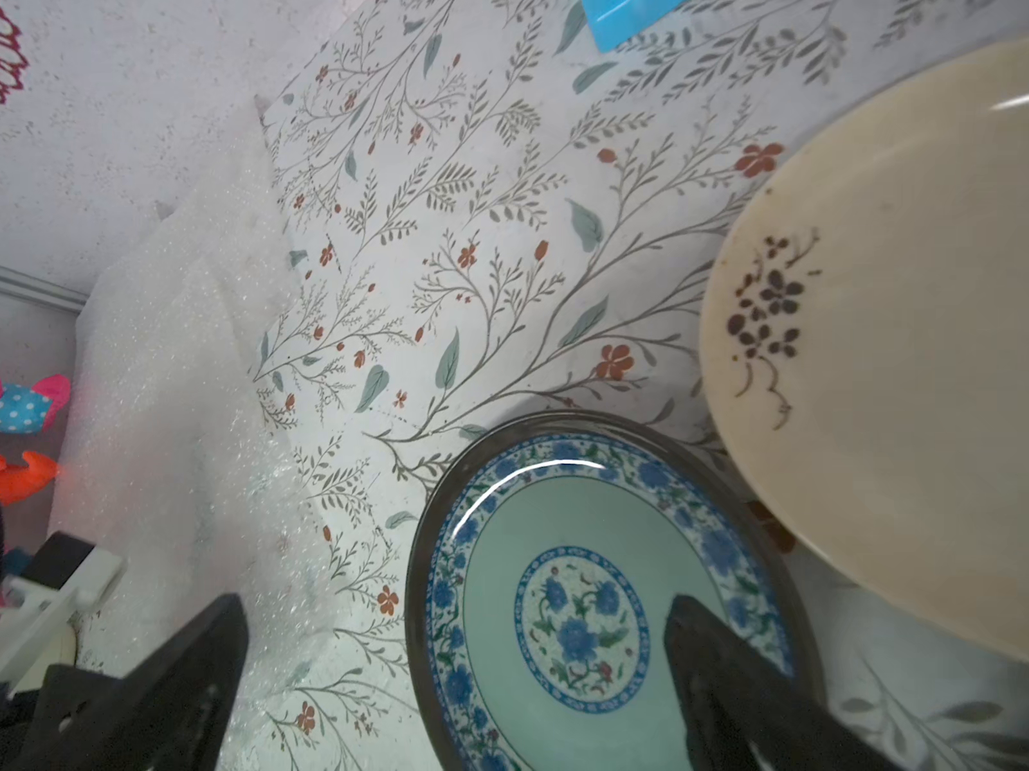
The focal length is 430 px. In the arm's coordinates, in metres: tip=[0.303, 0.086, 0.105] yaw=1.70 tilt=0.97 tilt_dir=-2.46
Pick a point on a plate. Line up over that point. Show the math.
Plate: pixel (579, 523)
Going straight down, the gripper lands at: (610, 583)
Error right in the picture: about -0.009 m
Error up in the picture: about 0.021 m
Picture right, in the arm's axes = (cos(yaw), sin(yaw)) = (cos(1.70), sin(1.70)) = (-0.129, 0.992)
Picture up, in the arm's axes = (-sin(yaw), cos(yaw)) = (-0.992, -0.129)
Move = error right * picture right + error up * picture up = -0.009 * (-0.129, 0.992) + 0.021 * (-0.992, -0.129) = (-0.020, -0.012) m
New position = tip + move = (0.303, 0.086) + (-0.020, -0.012) = (0.283, 0.074) m
Length of the move = sqrt((-0.020)^2 + (-0.012)^2) = 0.023 m
Lined up before moving (within 0.02 m)? 0.023 >= 0.02, so no
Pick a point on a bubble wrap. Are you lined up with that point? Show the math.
Bubble wrap: pixel (181, 486)
Going straight down, the gripper lands at: (610, 583)
Error right in the picture: about -0.401 m
Error up in the picture: about 0.053 m
Picture right, in the arm's axes = (cos(yaw), sin(yaw)) = (cos(1.70), sin(1.70)) = (-0.129, 0.992)
Picture up, in the arm's axes = (-sin(yaw), cos(yaw)) = (-0.992, -0.129)
Move = error right * picture right + error up * picture up = -0.401 * (-0.129, 0.992) + 0.053 * (-0.992, -0.129) = (-0.001, -0.405) m
New position = tip + move = (0.303, 0.086) + (-0.001, -0.405) = (0.302, -0.319) m
Length of the move = sqrt((-0.001)^2 + (-0.405)^2) = 0.405 m
Lined up (within 0.02 m)? 0.405 >= 0.02, so no
